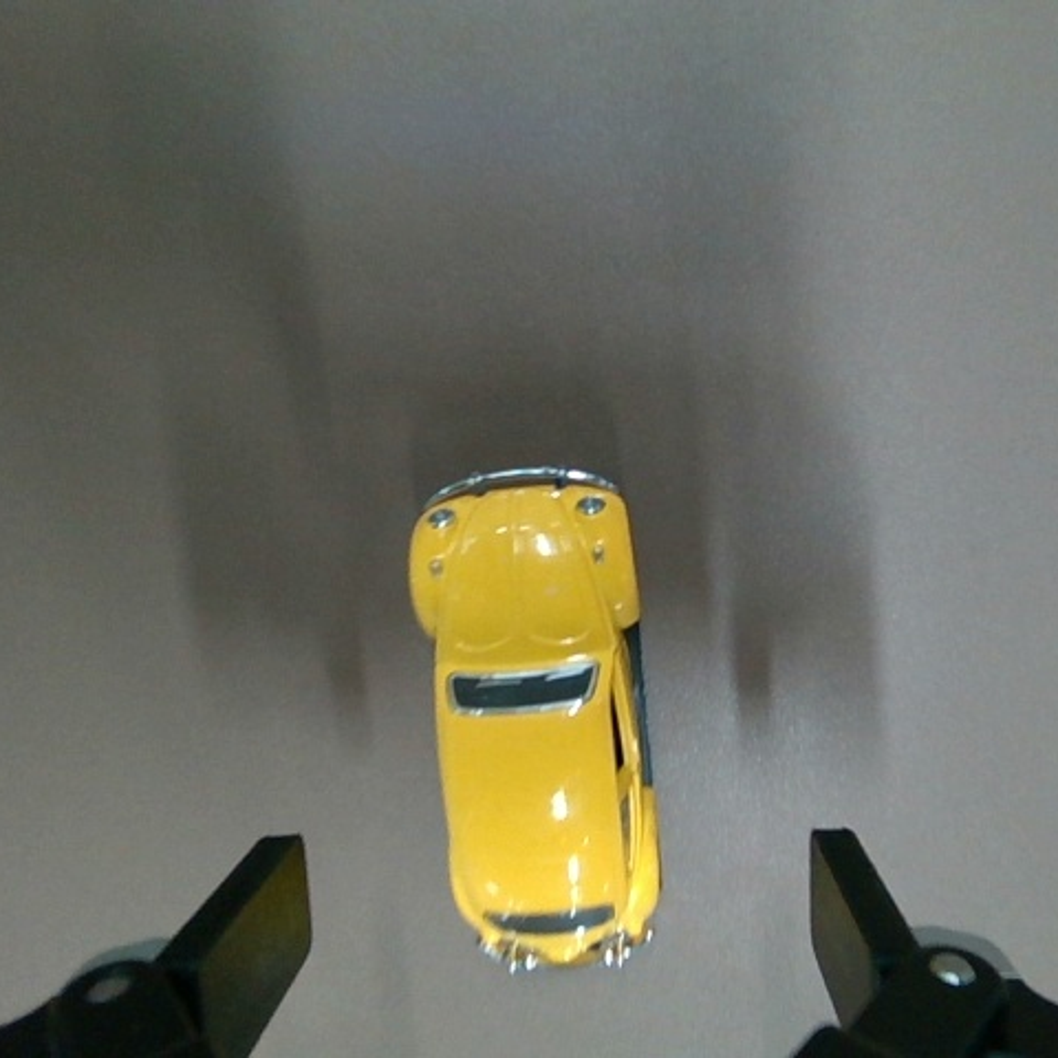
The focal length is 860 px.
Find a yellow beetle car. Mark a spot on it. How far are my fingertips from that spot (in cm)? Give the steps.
Where the fingertips would meet: at (562, 843), depth ≈ 16.4 cm
Yellow beetle car: at (521, 574), depth ≈ 14.8 cm
Ahead = object depth − fingertip depth = 14.8 − 16.4 = -1.6 cm
Right of the fingertips ≈ -0.6 cm
Down from the fingertips ≈ -5.3 cm
Distance = √(ahead² + right² + down²) = √((-1.6)² + (-0.6)² + (-5.3)²) = 5.6 cm
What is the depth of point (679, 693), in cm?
18.7
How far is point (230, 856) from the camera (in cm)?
19.0
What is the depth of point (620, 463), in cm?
18.2
